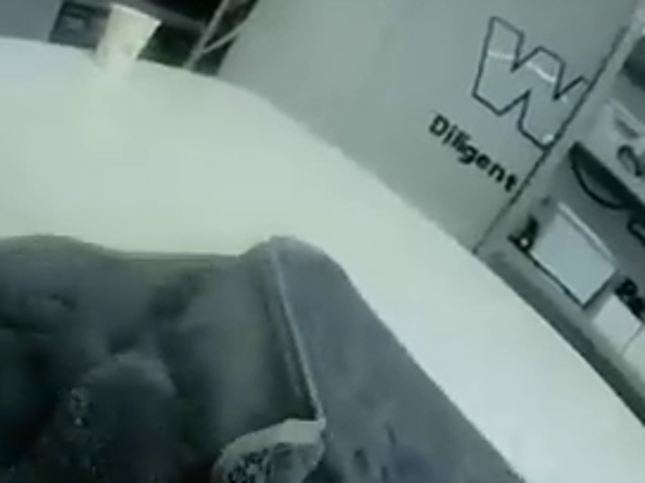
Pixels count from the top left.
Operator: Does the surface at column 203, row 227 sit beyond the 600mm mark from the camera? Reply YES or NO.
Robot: NO.
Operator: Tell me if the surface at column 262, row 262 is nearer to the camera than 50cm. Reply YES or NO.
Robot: YES.
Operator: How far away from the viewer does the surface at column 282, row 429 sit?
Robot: 14.0cm.
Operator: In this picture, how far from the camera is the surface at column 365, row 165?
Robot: 264.9cm.
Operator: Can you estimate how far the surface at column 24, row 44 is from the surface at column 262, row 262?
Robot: 48.7cm.
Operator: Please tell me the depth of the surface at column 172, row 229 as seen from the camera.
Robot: 33.0cm.
